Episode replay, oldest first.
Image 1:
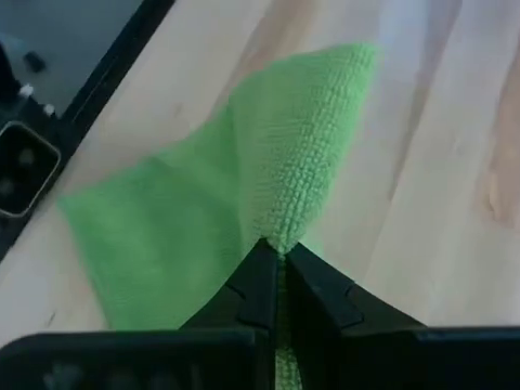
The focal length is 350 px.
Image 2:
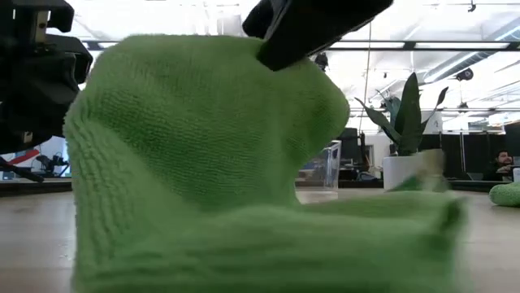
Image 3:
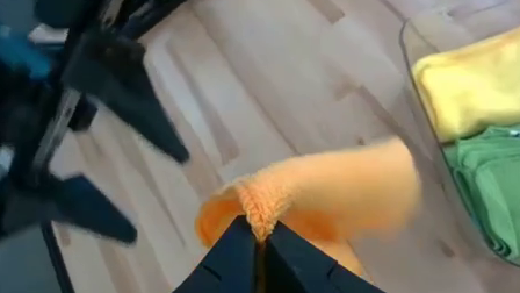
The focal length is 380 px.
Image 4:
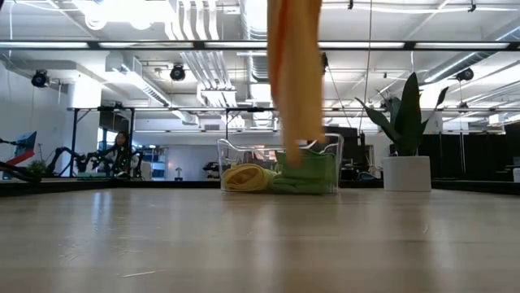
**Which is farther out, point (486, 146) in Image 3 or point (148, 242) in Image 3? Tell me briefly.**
The farther one is point (148, 242) in Image 3.

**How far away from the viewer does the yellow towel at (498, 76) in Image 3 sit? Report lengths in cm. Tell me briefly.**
It's roughly 42.3 centimeters from the lens.

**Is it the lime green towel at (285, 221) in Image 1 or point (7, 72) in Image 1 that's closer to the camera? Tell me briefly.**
It looks like the lime green towel at (285, 221) in Image 1 is nearer.

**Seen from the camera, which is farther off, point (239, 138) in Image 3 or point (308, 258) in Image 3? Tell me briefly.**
That's point (239, 138) in Image 3.

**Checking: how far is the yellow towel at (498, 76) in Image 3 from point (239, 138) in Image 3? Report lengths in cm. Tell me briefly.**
Roughly 30.3 centimeters.

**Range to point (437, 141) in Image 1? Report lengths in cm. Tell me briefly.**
Somewhere near 22.3 centimeters.

